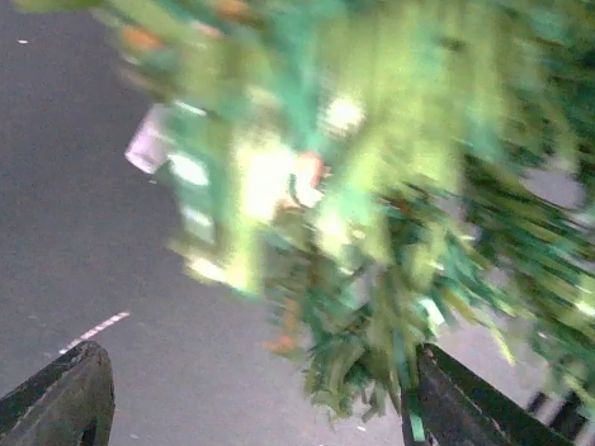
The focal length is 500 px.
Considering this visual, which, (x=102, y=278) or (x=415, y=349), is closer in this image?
(x=415, y=349)

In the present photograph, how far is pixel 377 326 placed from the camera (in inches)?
3.75

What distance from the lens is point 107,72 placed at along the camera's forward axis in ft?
0.98

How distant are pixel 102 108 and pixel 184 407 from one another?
7.25 inches

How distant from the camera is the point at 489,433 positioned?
0.06 meters

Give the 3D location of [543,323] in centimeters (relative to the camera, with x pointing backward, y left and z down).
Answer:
(-11.9, -5.6, 2.3)

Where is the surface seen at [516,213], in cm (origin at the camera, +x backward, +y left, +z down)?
(-13.9, -5.9, -0.3)

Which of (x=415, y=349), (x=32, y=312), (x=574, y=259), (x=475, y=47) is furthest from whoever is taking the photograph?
(x=32, y=312)

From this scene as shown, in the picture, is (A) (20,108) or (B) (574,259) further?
(A) (20,108)

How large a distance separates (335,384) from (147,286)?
21.3 centimetres

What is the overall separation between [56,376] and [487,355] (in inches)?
12.24

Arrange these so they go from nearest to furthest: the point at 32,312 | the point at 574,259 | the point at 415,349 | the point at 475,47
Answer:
the point at 475,47, the point at 415,349, the point at 574,259, the point at 32,312

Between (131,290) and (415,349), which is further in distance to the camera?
(131,290)

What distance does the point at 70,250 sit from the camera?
27.8 cm

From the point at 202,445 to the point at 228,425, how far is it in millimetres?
18

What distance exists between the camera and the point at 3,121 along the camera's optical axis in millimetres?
279

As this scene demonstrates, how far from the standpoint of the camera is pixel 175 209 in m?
0.30

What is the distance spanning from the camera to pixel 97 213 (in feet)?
0.94

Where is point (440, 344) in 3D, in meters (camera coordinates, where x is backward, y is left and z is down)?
(-0.328, -0.090, 0.077)

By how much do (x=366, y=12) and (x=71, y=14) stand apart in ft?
1.02

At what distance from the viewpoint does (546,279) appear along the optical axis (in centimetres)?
12.1

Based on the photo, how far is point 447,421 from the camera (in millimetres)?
76

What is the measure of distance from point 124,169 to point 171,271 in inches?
2.69
